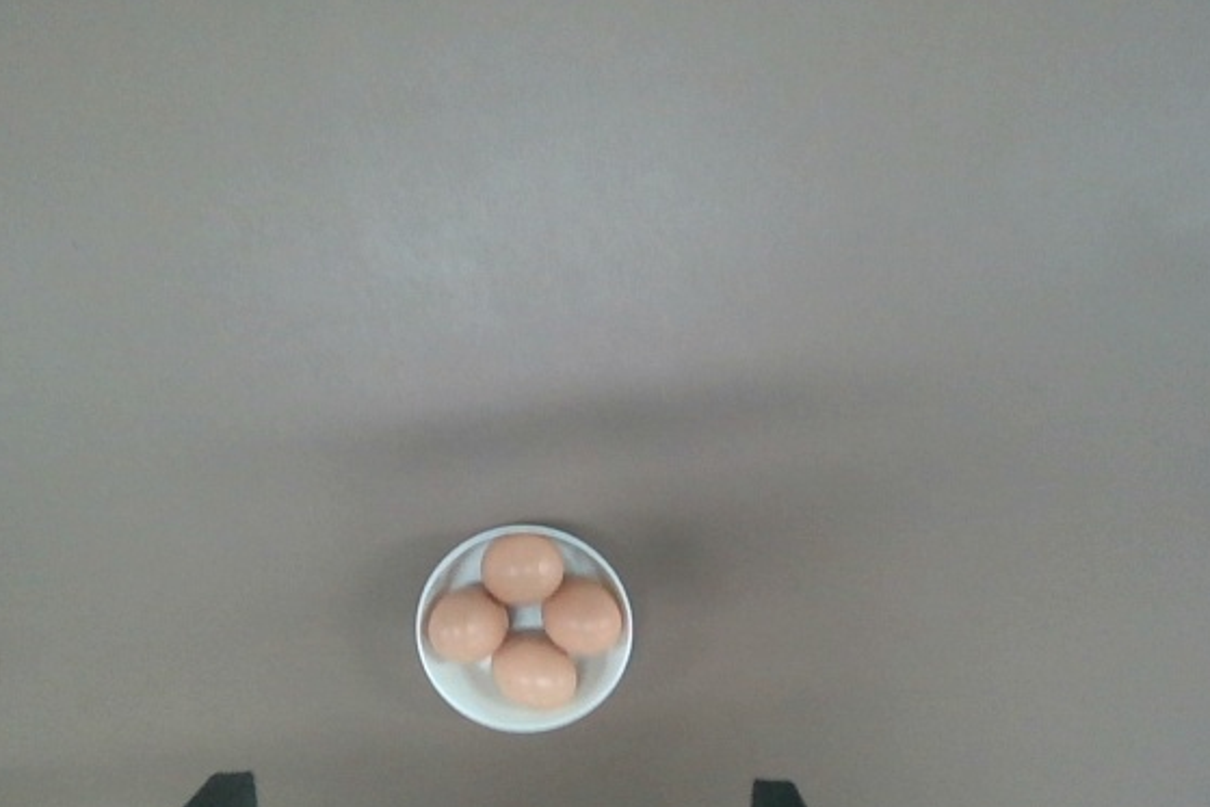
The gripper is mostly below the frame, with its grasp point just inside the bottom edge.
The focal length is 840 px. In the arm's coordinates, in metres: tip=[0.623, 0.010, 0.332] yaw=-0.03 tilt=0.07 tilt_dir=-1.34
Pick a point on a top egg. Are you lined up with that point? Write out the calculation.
Top egg: pixel (522, 565)
Where the gripper would land: (534, 492)
Error right in the picture ≈ -0.007 m
Error up in the picture ≈ -0.032 m
Picture right, in the arm's axes = (cos(yaw), sin(yaw)) = (cos(-0.03), sin(-0.03)) = (1.000, -0.030)
Picture up, in the arm's axes = (-sin(yaw), cos(yaw)) = (0.030, 1.000)
Move = error right × picture right + error up × picture up = -0.007 × (1.000, -0.030) + (-0.032) × (0.030, 1.000) = (-0.008, -0.032) m
Target = tip + move = (0.623, 0.010) + (-0.008, -0.032) = (0.615, -0.022) m
Length of the move = √((-0.008)² + (-0.032)²) = 0.033 m
Lined up (within 0.02 m)? 0.033 ≥ 0.02, so no
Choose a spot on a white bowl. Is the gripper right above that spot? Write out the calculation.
White bowl: pixel (468, 689)
Where the gripper would land: (534, 492)
Error right in the picture ≈ -0.040 m
Error up in the picture ≈ -0.107 m
Picture right, in the arm's axes = (cos(yaw), sin(yaw)) = (cos(-0.03), sin(-0.03)) = (1.000, -0.030)
Picture up, in the arm's axes = (-sin(yaw), cos(yaw)) = (0.030, 1.000)
Move = error right × picture right + error up × picture up = -0.040 × (1.000, -0.030) + (-0.107) × (0.030, 1.000) = (-0.043, -0.106) m
Target = tip + move = (0.623, 0.010) + (-0.043, -0.106) = (0.580, -0.096) m
Length of the move = √((-0.043)² + (-0.106)²) = 0.114 m
Lined up (within 0.02 m)? 0.114 ≥ 0.02, so no
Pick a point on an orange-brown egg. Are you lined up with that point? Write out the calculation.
Orange-brown egg: pixel (468, 624)
Where the gripper would land: (534, 492)
Error right in the picture ≈ -0.037 m
Error up in the picture ≈ -0.064 m
Picture right, in the arm's axes = (cos(yaw), sin(yaw)) = (cos(-0.03), sin(-0.03)) = (1.000, -0.030)
Picture up, in the arm's axes = (-sin(yaw), cos(yaw)) = (0.030, 1.000)
Move = error right × picture right + error up × picture up = -0.037 × (1.000, -0.030) + (-0.064) × (0.030, 1.000) = (-0.039, -0.063) m
Target = tip + move = (0.623, 0.010) + (-0.039, -0.063) = (0.584, -0.053) m
Length of the move = √((-0.039)² + (-0.063)²) = 0.074 m
Lined up (within 0.02 m)? 0.074 ≥ 0.02, so no
